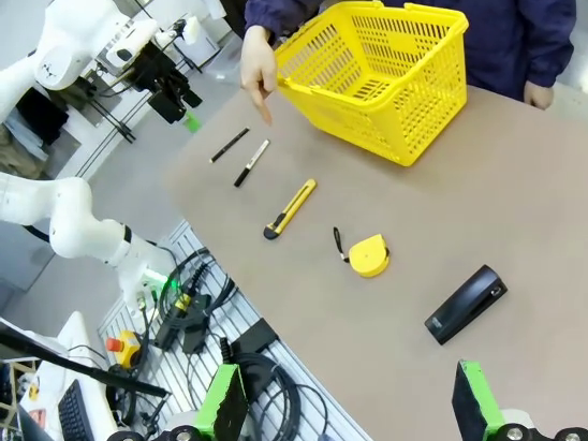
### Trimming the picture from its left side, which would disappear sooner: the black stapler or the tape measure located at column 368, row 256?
the tape measure

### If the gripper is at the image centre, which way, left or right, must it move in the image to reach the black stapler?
right

